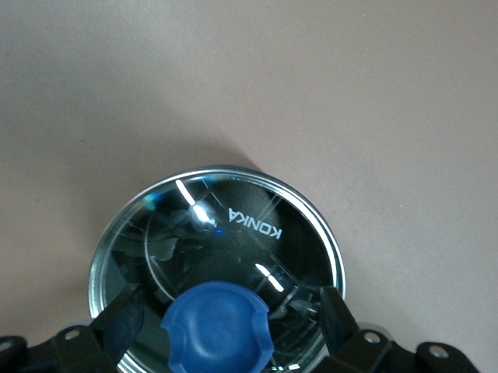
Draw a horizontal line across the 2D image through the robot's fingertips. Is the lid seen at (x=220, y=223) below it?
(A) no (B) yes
(A)
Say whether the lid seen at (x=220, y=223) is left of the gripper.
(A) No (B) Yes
(B)
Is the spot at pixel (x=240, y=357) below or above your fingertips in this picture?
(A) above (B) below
(B)
